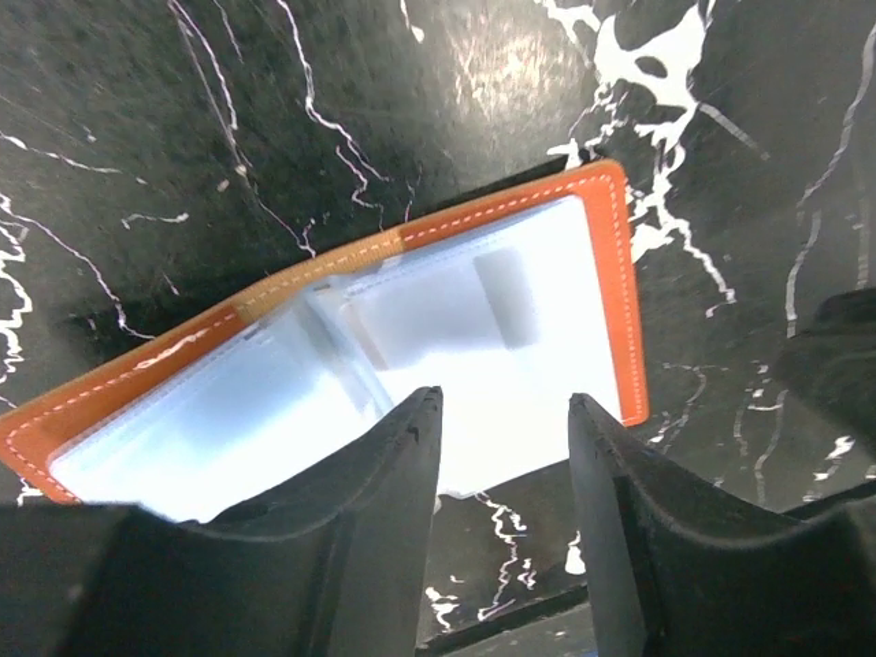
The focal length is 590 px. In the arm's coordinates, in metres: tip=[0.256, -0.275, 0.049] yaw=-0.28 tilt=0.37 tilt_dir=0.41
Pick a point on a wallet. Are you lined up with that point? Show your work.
Wallet: at (475, 301)
Where the gripper would land: (480, 354)
Gap right in the image ~ -0.001 m
Gap up in the image ~ 0.017 m
Image right, in the arm's axes = (cos(yaw), sin(yaw)) = (cos(-0.28), sin(-0.28)) = (0.961, -0.276)
Image up, in the arm's axes = (-sin(yaw), cos(yaw)) = (0.276, 0.961)
Move = gap right * image right + gap up * image up = -0.001 * (0.961, -0.276) + 0.017 * (0.276, 0.961) = (0.004, 0.017) m
New position = tip + move = (0.256, -0.275) + (0.004, 0.017) = (0.260, -0.258) m
Length of the move = sqrt(0.004**2 + 0.017**2) = 0.017 m
Lined up (within 0.02 m)? 0.017 < 0.02, so yes
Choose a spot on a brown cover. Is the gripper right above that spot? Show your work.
Brown cover: at (28, 434)
Where the gripper would land: (480, 354)
Gap right in the image ~ -0.104 m
Gap up in the image ~ 0.010 m, after correcting for the viewing angle (in raw pixels, the point is below the landing spot)
Image right, in the arm's axes = (cos(yaw), sin(yaw)) = (cos(-0.28), sin(-0.28)) = (0.961, -0.276)
Image up, in the arm's axes = (-sin(yaw), cos(yaw)) = (0.276, 0.961)
Move = gap right * image right + gap up * image up = -0.104 * (0.961, -0.276) + 0.010 * (0.276, 0.961) = (-0.097, 0.038) m
New position = tip + move = (0.256, -0.275) + (-0.097, 0.038) = (0.159, -0.237) m
Length of the move = sqrt((-0.097)**2 + 0.038**2) = 0.104 m
Lined up (within 0.02 m)? 0.104 >= 0.02, so no
